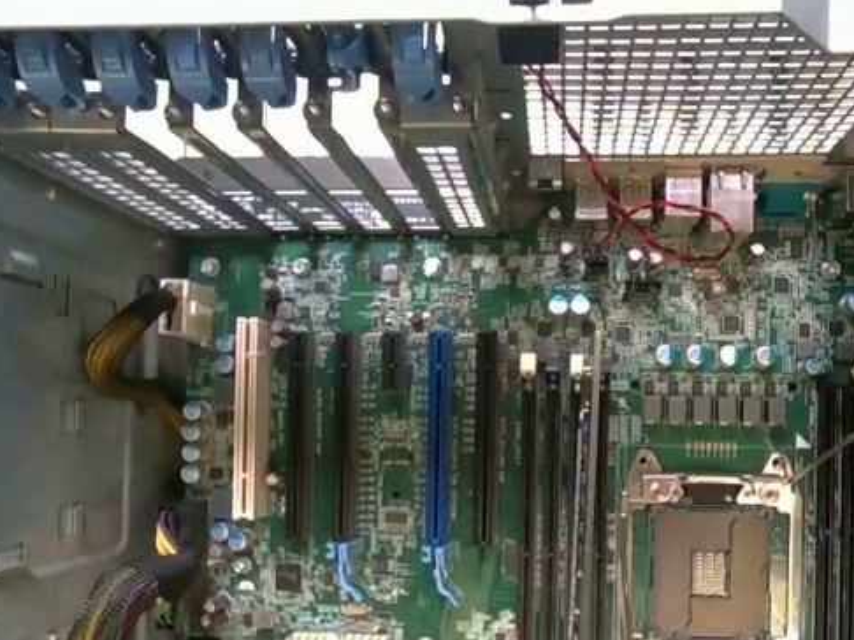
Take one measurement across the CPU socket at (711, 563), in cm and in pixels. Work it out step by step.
Physical size ≈ 7.6 cm
Edges: (622, 561), (801, 566)
Size in pixels = √((801 − 622)² + (566 − 561)²) = 179 px
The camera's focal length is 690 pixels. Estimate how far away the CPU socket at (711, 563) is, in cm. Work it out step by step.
Depth = focal length × physical size / size in pixels = 690 × 7.6 / 179 = 29.3 cm
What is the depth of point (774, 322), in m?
0.295
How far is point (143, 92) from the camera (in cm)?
18.9
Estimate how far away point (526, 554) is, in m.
0.297
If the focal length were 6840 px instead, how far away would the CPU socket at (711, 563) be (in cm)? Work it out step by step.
Depth = focal length × physical size / size in pixels = 6840 × 7.6 / 179 = 290.4 cm
